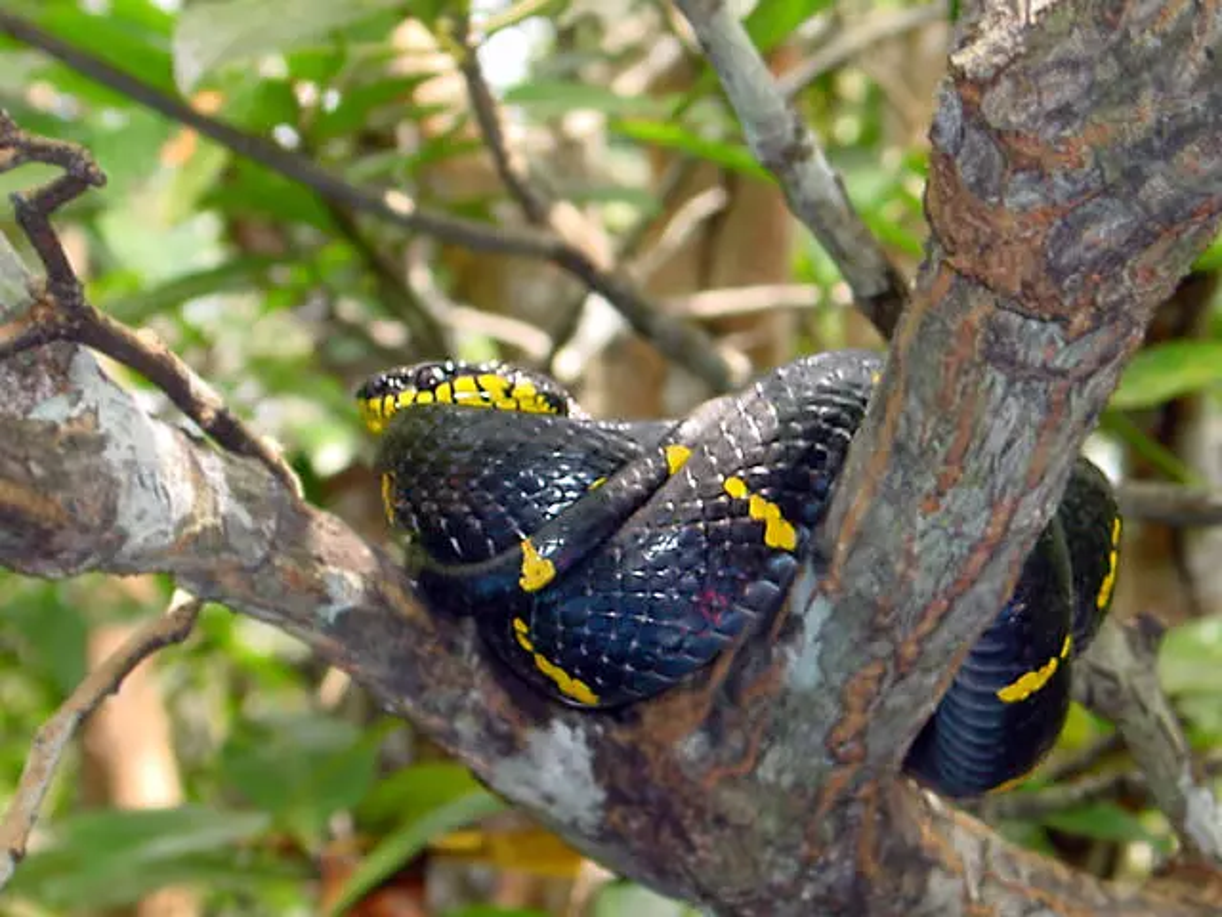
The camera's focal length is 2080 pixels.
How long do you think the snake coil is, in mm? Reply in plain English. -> About 160 millimetres.
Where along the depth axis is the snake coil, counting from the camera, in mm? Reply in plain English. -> Roughly 448 millimetres.
